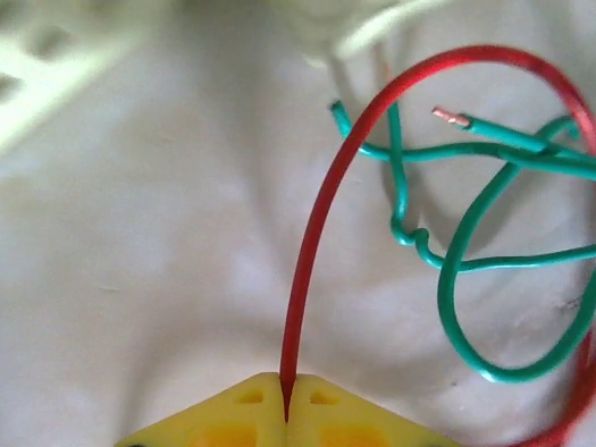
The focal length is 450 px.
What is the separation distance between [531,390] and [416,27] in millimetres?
93

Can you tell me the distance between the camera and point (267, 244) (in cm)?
11.2

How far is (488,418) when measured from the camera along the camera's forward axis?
0.110m

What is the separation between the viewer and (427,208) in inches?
4.34

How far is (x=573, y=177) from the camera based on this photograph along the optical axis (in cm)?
10.9

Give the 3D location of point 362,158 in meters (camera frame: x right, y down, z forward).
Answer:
(0.016, -0.016, 0.111)

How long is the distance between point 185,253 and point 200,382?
3.4 cm

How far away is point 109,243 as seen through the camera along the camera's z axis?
113 millimetres

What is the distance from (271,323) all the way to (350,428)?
0.143 ft

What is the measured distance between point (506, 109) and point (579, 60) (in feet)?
0.066

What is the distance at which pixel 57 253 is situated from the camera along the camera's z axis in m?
0.113

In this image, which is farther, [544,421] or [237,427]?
[544,421]

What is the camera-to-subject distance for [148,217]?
113 millimetres

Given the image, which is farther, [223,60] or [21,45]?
[223,60]

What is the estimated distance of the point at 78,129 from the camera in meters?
0.113

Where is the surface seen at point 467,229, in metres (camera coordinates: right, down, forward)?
(0.038, 0.001, 0.102)
